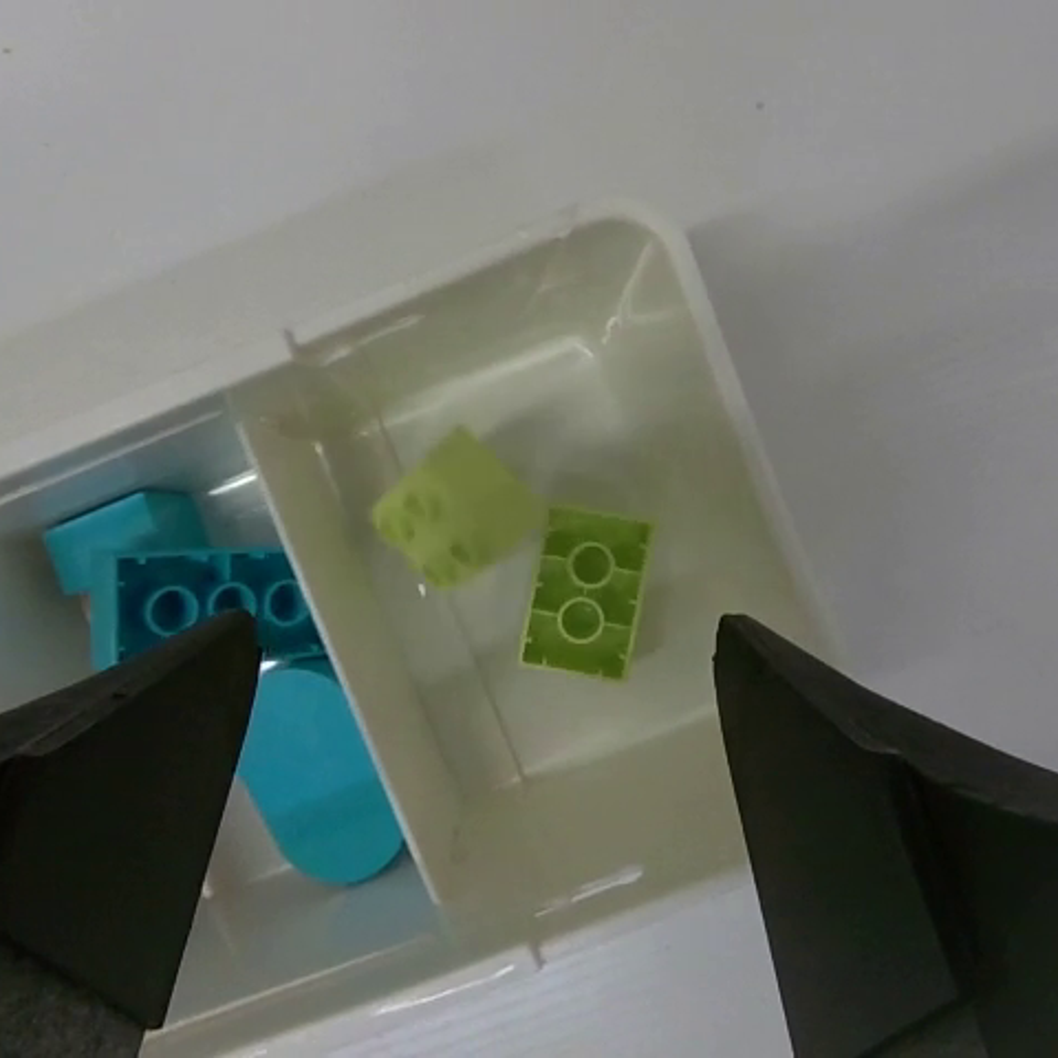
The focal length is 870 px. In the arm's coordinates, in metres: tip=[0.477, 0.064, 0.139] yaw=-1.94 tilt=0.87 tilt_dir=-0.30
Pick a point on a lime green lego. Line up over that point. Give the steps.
Lime green lego: at (587, 600)
Spot straight below the gripper: (527, 583)
Gap right in the picture ≈ 0.018 m
Gap up in the picture ≈ -0.003 m
Picture right, in the arm's axes = (cos(yaw), sin(yaw)) = (cos(-1.94), sin(-1.94)) = (-0.361, -0.933)
Picture up, in the arm's axes = (-sin(yaw), cos(yaw)) = (0.933, -0.361)
Move = gap right × picture right + gap up × picture up = 0.018 × (-0.361, -0.933) + (-0.003) × (0.933, -0.361) = (-0.009, -0.016) m
Target = tip + move = (0.477, 0.064) + (-0.009, -0.016) = (0.468, 0.048) m
Distance to move = √((-0.009)² + (-0.016)²) = 0.018 m
Lined up before the move (within 0.02 m)? 0.018 < 0.02, so yes
